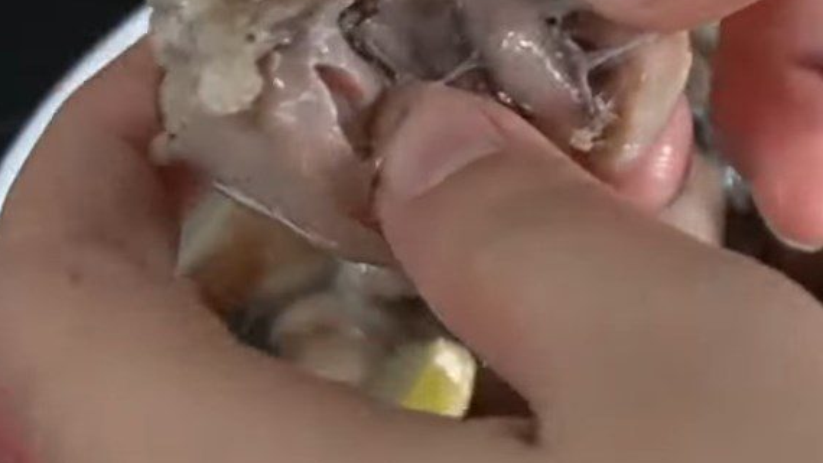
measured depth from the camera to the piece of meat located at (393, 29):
32.1 centimeters
